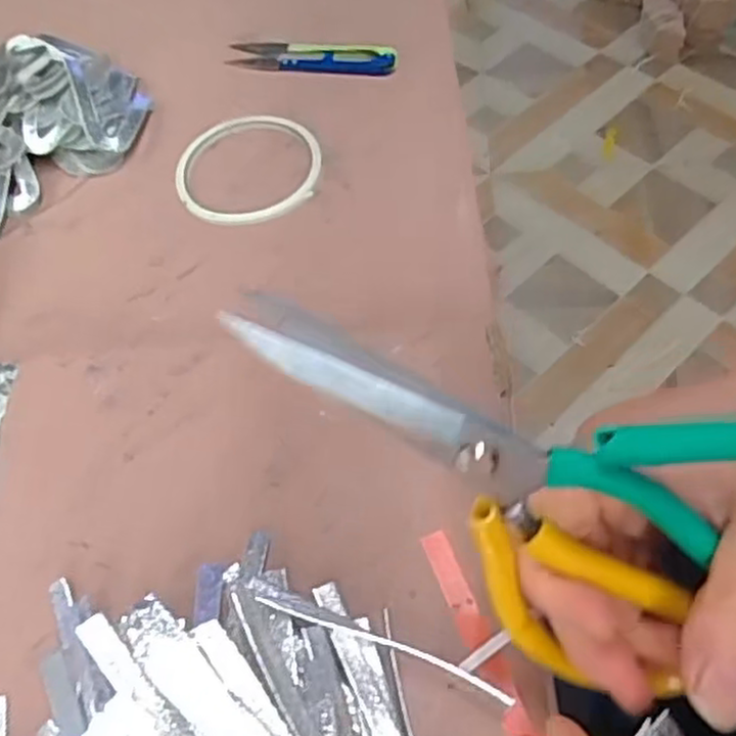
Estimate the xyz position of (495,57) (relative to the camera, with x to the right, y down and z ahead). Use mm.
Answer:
(278, -677, 1597)

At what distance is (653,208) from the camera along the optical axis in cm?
133.2

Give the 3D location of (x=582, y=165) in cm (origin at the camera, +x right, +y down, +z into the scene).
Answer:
(41.2, -39.0, 140.8)

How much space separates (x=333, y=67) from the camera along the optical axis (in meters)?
0.50

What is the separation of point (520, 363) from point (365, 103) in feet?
2.44

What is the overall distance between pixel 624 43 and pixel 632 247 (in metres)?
0.59

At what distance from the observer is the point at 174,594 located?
0.964ft

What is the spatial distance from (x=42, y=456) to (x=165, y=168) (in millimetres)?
215

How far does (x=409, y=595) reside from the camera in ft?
0.94

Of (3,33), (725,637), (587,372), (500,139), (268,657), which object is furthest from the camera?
(500,139)

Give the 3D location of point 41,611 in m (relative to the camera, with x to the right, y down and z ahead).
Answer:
(-0.130, 0.097, 0.291)

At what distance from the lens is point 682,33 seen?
1.53 meters

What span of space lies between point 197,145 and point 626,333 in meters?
0.92

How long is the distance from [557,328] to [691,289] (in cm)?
23.9

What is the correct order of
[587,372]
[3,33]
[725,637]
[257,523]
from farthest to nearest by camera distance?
1. [587,372]
2. [3,33]
3. [257,523]
4. [725,637]

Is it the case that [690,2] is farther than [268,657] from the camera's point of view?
Yes

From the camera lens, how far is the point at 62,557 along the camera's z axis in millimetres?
304

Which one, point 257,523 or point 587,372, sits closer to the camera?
point 257,523

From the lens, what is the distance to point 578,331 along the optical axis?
1.20m

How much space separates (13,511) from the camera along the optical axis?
0.32 m

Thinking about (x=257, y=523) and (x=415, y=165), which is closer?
(x=257, y=523)

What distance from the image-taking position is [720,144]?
140.0 centimetres

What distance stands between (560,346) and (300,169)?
0.83 m
